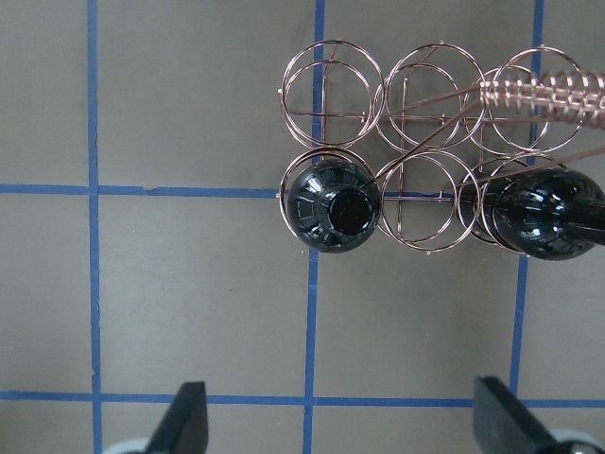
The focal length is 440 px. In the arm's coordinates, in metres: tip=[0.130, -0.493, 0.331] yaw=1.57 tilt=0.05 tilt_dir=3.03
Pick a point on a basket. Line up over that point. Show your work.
Basket: pixel (425, 95)
Going straight down, the gripper lands at: (314, 267)
Error right in the picture ≈ 0.124 m
Error up in the picture ≈ 0.188 m
Picture right, in the arm's axes = (cos(yaw), sin(yaw)) = (cos(1.57), sin(1.57)) = (0.001, 1.000)
Picture up, in the arm's axes = (-sin(yaw), cos(yaw)) = (-1.000, 0.001)
Move = error right × picture right + error up × picture up = 0.124 × (0.001, 1.000) + 0.188 × (-1.000, 0.001) = (-0.188, 0.124) m
Goal = tip + move = (0.130, -0.493) + (-0.188, 0.124) = (-0.058, -0.369) m
Distance to move = √((-0.188)² + 0.124²) = 0.225 m
Lined up before the move (within 0.02 m)? 0.225 ≥ 0.02, so no
